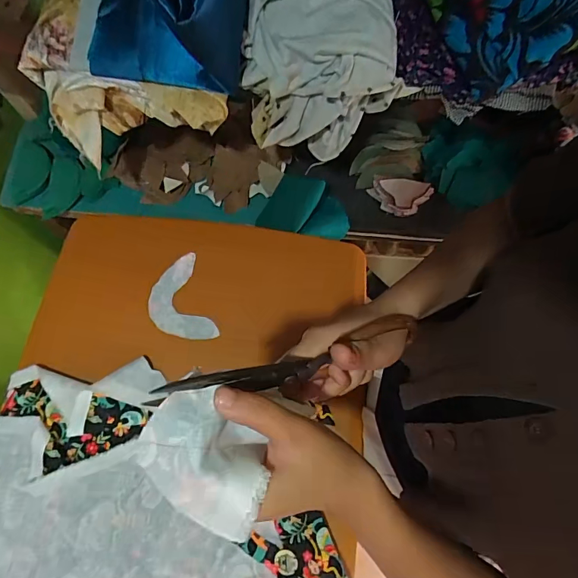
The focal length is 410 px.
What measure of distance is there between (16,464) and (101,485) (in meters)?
0.12

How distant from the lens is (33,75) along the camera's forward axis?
1.660ft

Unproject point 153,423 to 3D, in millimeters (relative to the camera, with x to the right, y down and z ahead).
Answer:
(-74, 74, 223)

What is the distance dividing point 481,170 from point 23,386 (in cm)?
82.6

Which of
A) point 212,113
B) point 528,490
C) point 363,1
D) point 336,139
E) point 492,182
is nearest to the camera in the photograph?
point 528,490

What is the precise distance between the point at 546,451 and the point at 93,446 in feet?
1.71

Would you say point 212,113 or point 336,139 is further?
point 336,139

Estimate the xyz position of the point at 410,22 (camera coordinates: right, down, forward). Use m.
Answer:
(0.150, -0.329, 0.502)

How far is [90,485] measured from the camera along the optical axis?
1.695ft

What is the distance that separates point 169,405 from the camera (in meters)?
0.23

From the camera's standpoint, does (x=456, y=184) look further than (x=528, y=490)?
Yes

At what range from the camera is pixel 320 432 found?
23.5 centimetres

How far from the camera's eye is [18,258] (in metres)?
0.90

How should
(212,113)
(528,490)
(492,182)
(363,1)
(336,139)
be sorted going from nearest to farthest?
(528,490) → (363,1) → (212,113) → (336,139) → (492,182)

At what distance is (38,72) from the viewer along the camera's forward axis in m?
0.50

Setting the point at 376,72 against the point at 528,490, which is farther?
the point at 376,72

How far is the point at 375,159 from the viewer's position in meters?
0.74

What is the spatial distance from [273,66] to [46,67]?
0.910 feet

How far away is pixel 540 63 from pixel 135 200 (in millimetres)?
653

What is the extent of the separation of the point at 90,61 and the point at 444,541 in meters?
0.59

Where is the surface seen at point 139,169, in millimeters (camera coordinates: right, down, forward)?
(-277, -222, 751)

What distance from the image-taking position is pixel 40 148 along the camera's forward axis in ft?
2.52

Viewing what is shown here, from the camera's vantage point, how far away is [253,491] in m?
0.21
